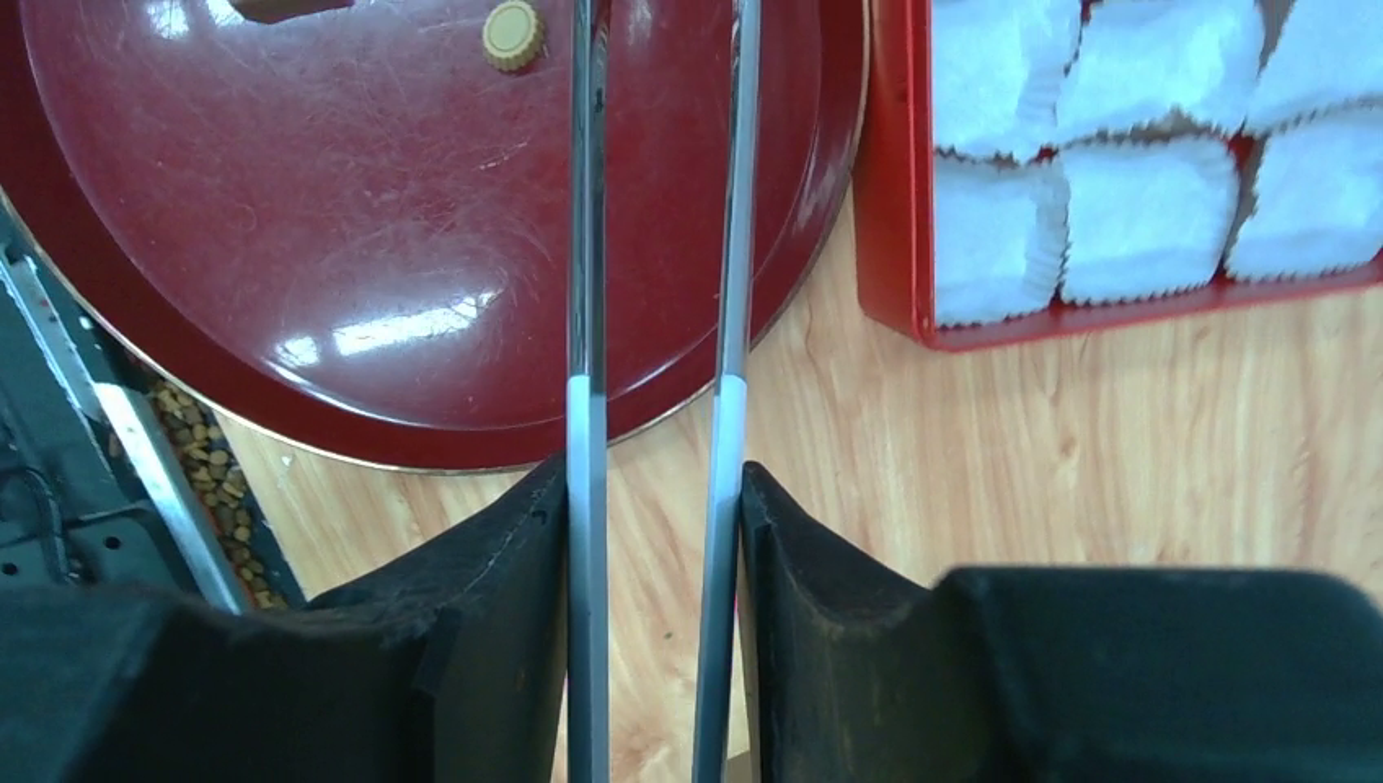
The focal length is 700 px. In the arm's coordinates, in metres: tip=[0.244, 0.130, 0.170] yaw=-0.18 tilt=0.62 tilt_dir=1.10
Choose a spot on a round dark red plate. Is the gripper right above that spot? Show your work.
Round dark red plate: at (286, 183)
Going straight down, the gripper lands at: (602, 329)
Error right in the picture ≈ -0.115 m
Error up in the picture ≈ 0.062 m
Picture right, in the arm's axes = (cos(yaw), sin(yaw)) = (cos(-0.18), sin(-0.18)) = (0.984, -0.179)
Picture up, in the arm's axes = (-sin(yaw), cos(yaw)) = (0.179, 0.984)
Move = error right × picture right + error up × picture up = -0.115 × (0.984, -0.179) + 0.062 × (0.179, 0.984) = (-0.102, 0.082) m
New position = tip + move = (0.244, 0.130) + (-0.102, 0.082) = (0.142, 0.212) m
Length of the move = √((-0.102)² + 0.082²) = 0.131 m
Lined up (within 0.02 m)? 0.131 ≥ 0.02, so no
